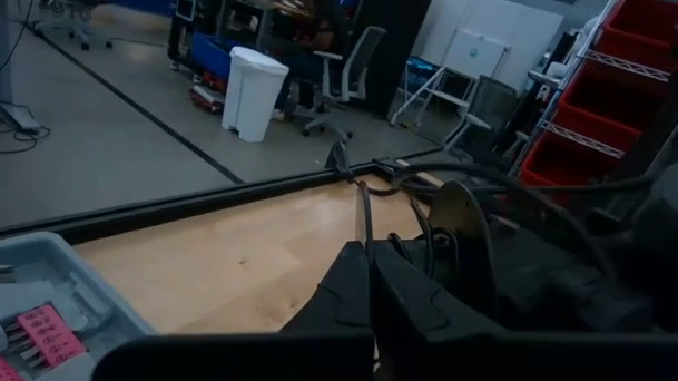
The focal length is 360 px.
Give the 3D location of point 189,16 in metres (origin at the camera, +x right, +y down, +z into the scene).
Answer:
(-1.531, -1.786, 3.699)

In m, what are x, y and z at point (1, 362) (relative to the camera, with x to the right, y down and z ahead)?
(-0.193, 0.098, 0.203)

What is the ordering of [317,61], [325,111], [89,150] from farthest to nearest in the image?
1. [325,111]
2. [317,61]
3. [89,150]

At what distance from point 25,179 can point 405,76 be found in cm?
446.7

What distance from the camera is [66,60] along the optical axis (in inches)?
128.31

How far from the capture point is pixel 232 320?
12.09 inches

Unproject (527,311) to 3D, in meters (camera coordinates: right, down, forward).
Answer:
(0.077, 0.049, 0.145)

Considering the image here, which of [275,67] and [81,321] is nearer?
[81,321]

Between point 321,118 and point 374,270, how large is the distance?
12.053 feet

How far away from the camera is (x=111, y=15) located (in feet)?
16.017

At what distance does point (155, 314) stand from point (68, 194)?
175.1 cm

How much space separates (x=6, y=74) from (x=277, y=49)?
2.025m

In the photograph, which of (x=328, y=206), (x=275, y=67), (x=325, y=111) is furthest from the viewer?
(x=325, y=111)

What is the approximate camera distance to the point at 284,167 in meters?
2.721

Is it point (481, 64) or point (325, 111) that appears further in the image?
point (481, 64)

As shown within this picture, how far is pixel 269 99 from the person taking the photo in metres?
2.858

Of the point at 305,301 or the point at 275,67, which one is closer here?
the point at 305,301

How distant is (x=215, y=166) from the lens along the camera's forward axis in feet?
7.783

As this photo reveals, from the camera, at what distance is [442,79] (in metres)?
5.102

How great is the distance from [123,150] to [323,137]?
1929mm

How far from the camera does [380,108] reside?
4896mm

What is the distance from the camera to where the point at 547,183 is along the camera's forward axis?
172.7cm

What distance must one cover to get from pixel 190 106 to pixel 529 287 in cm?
352.1
